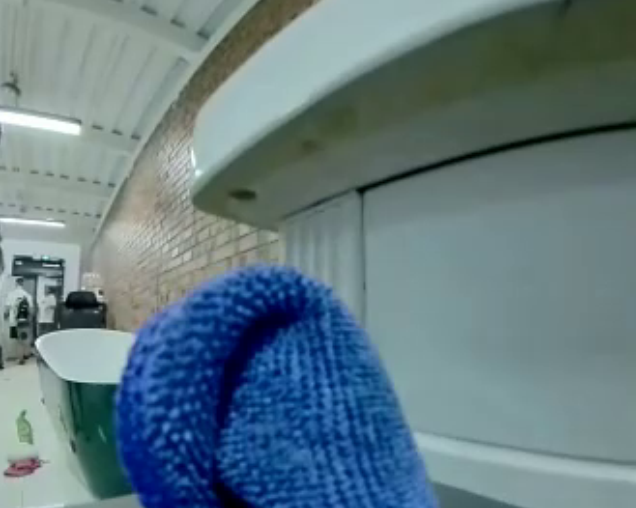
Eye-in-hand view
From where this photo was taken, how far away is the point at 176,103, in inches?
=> 81
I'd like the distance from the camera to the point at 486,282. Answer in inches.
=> 3
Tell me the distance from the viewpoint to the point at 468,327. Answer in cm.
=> 8
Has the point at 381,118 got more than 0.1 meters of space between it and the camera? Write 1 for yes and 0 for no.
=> 0
